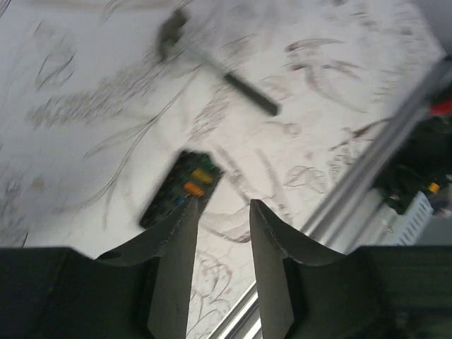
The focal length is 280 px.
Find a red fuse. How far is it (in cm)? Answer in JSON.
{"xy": [191, 187], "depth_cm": 26.7}
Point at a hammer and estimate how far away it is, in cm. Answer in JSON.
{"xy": [170, 32], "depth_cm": 30.2}
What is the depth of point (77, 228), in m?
0.257
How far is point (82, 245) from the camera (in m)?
0.257
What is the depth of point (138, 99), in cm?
29.4
